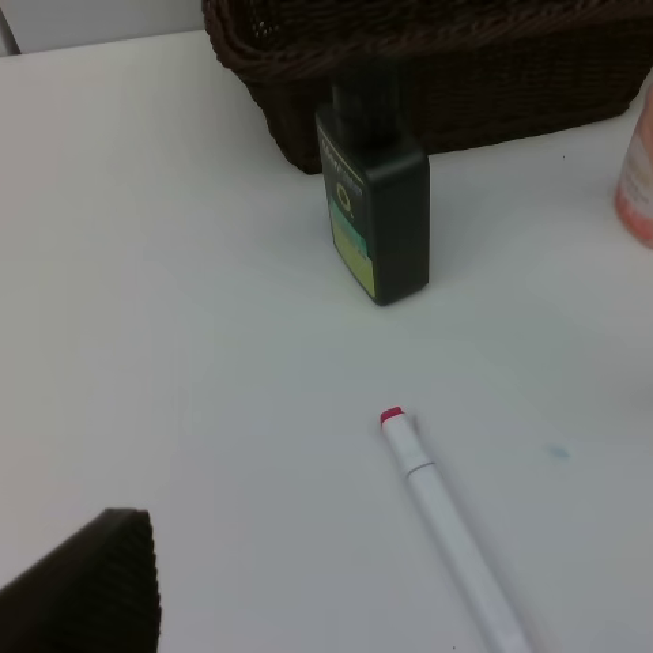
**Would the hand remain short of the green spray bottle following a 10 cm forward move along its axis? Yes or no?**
yes

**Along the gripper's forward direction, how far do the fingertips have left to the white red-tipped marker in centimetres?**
The forward distance from the fingertips along the tool axis to the white red-tipped marker is 22.5 cm.

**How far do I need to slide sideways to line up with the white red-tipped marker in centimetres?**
Lining my fingers up with the white red-tipped marker takes a sideways move of 2.4 cm right.

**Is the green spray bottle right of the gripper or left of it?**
Relative to my fingers, the green spray bottle is on my left.

